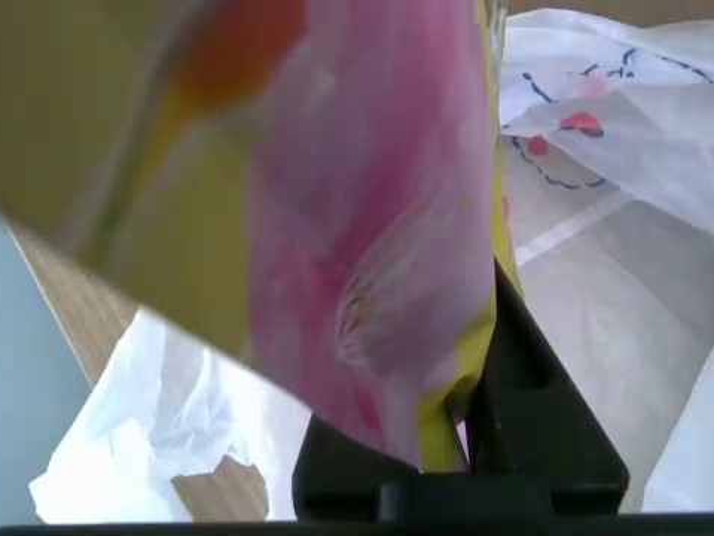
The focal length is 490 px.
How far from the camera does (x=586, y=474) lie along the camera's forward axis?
64 mm

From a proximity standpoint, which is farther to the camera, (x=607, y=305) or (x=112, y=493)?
(x=607, y=305)

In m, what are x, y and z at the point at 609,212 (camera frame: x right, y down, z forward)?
(0.145, -0.032, 0.271)

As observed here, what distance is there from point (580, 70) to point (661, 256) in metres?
0.111

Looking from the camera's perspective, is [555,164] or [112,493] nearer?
[112,493]

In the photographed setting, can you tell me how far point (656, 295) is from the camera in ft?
0.828

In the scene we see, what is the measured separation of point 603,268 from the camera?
0.262 meters

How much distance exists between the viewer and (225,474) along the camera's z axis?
0.806 feet

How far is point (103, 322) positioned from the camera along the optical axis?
0.267m

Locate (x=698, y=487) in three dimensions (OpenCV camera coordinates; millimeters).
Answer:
(156, 101, 213)

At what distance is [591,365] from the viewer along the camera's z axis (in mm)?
247

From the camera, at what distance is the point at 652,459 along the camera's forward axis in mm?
225

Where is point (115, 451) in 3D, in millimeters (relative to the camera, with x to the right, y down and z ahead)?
(-76, 58, 157)

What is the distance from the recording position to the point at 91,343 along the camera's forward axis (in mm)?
264

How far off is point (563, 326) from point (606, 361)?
0.089 feet

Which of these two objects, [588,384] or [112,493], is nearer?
[112,493]

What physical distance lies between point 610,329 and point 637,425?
0.049 m

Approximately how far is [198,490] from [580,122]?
10.91 inches

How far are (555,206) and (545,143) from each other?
4.0 centimetres

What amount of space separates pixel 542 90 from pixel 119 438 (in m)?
0.247

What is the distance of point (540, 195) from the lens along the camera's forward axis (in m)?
0.276
